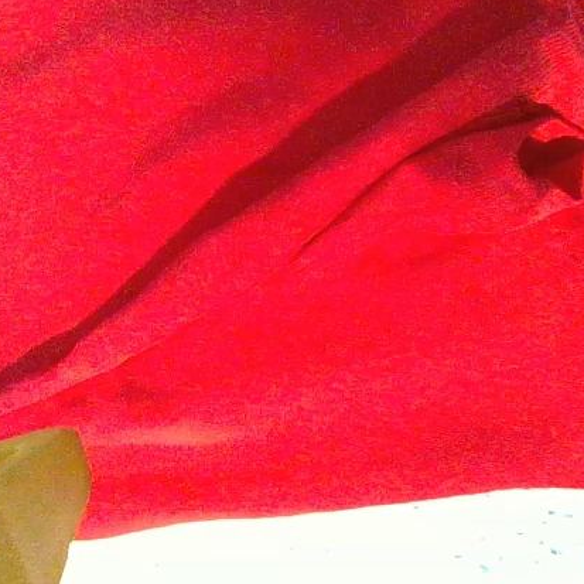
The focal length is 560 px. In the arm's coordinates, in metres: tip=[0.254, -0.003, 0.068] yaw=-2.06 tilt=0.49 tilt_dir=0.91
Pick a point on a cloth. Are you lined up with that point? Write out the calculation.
Cloth: pixel (287, 201)
Going straight down, the gripper lands at: (459, 314)
Gap right in the picture ≈ -0.046 m
Gap up in the picture ≈ 0.025 m
Picture right, in the arm's axes = (cos(yaw), sin(yaw)) = (cos(-2.06), sin(-2.06)) = (-0.470, -0.883)
Picture up, in the arm's axes = (-sin(yaw), cos(yaw)) = (0.883, -0.470)
Move = gap right × picture right + gap up × picture up = -0.046 × (-0.470, -0.883) + 0.025 × (0.883, -0.470) = (0.044, 0.029) m
Target = tip + move = (0.254, -0.003) + (0.044, 0.029) = (0.298, 0.026) m
Length of the move = √(0.044² + 0.029²) = 0.053 m
Lined up (within 0.02 m)? 0.053 ≥ 0.02, so no
